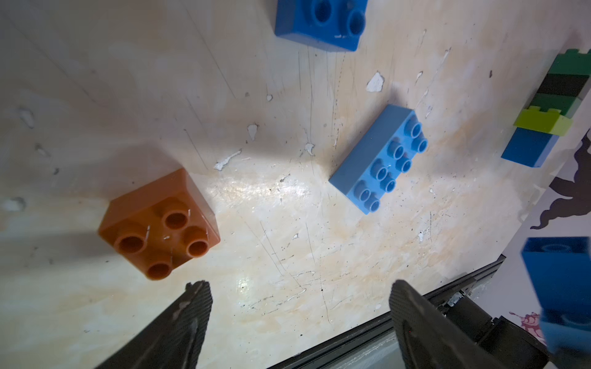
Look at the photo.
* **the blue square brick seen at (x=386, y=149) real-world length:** 0.062 m
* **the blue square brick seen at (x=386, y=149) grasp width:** 0.037 m
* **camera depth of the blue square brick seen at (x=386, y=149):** 0.127 m
